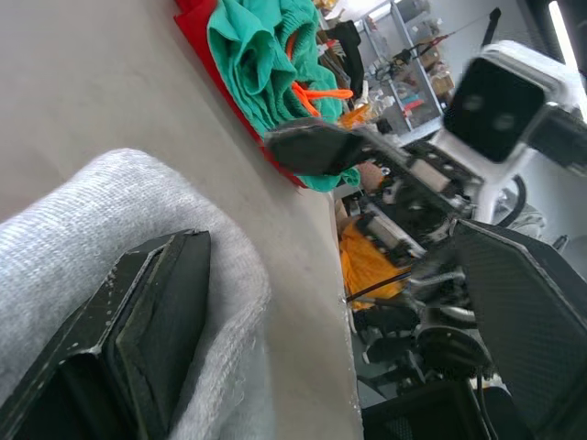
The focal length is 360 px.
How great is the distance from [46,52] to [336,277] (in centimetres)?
29.5

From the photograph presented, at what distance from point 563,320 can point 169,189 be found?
0.094m

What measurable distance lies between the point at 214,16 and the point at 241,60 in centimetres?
3.7

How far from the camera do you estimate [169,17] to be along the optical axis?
0.263m

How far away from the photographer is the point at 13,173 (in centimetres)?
9.4

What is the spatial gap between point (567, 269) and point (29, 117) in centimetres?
15.4

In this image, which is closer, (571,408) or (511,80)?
(571,408)

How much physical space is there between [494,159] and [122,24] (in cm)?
21.5

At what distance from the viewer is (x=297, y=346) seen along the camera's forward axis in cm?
22.7

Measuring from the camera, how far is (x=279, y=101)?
1.056 ft

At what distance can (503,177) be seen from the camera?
0.172 metres

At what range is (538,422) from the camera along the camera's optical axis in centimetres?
6.5

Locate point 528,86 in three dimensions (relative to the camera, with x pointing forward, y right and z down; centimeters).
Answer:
(15.0, 9.9, -5.6)

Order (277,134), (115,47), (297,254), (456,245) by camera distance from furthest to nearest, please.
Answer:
1. (297,254)
2. (115,47)
3. (277,134)
4. (456,245)

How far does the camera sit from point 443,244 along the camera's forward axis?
0.561 feet

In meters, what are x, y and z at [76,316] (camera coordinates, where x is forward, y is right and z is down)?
(0.061, -0.037, 0.017)

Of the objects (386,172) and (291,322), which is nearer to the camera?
(386,172)

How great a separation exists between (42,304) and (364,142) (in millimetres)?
156

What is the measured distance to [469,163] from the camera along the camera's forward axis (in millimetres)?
180

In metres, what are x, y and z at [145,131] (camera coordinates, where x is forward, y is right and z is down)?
(0.181, -0.075, -0.044)

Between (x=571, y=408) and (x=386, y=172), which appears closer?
(x=571, y=408)

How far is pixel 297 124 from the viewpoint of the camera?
0.517 feet

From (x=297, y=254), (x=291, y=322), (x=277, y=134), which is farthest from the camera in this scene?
(x=297, y=254)
